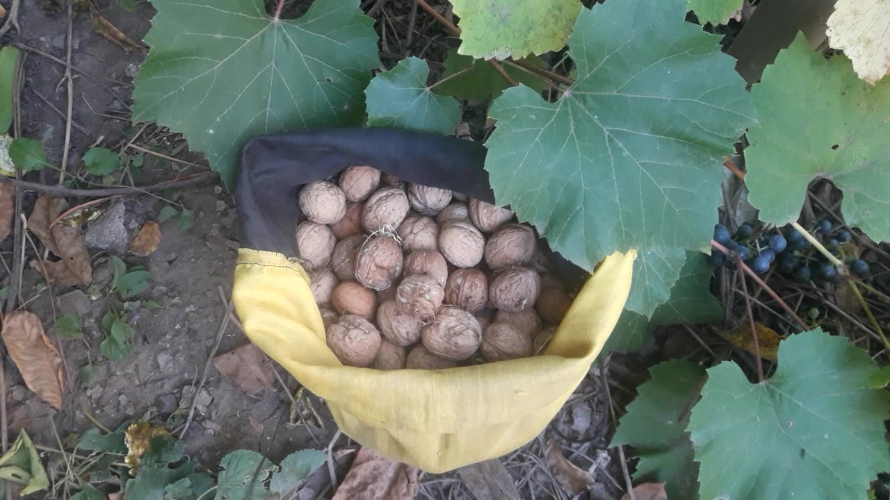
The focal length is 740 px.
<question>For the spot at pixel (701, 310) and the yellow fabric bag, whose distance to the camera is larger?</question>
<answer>spot at pixel (701, 310)</answer>
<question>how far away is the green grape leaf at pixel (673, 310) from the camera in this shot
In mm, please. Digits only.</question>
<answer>543</answer>
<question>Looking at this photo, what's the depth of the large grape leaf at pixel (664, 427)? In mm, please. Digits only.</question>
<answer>548</answer>
